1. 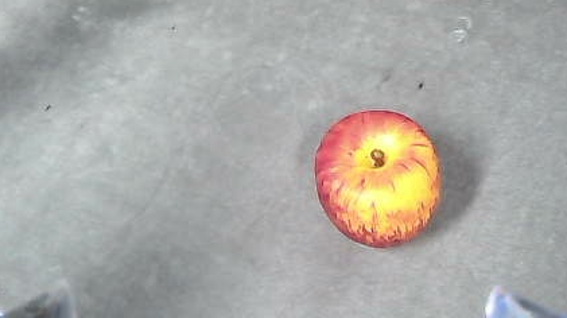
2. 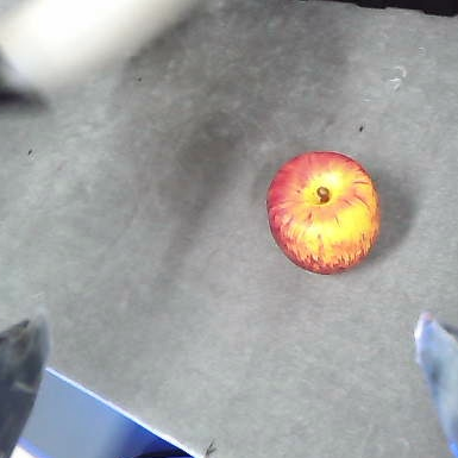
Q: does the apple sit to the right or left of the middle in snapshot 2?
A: Right.
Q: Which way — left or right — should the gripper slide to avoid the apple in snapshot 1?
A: Left.
